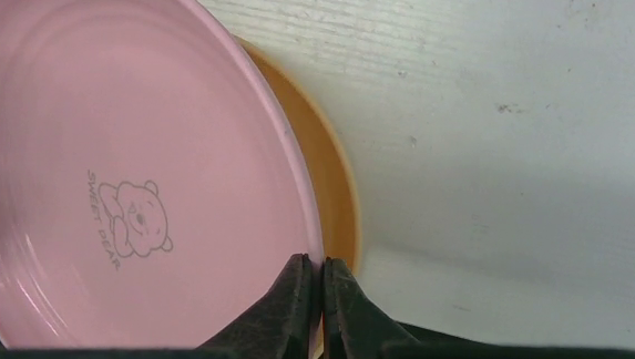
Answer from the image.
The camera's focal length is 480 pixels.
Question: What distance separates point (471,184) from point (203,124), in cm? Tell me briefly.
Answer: About 13.2 centimetres.

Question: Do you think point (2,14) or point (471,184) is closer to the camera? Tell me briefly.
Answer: Point (2,14), by the look of it.

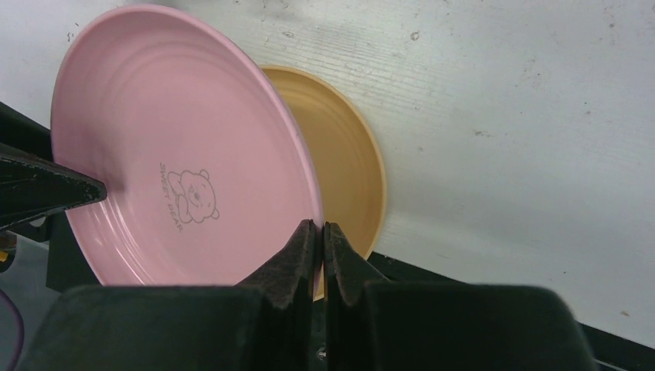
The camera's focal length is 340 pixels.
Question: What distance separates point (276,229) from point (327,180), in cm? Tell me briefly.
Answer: About 11.8 centimetres.

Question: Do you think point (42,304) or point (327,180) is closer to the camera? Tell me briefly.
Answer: Point (327,180), by the look of it.

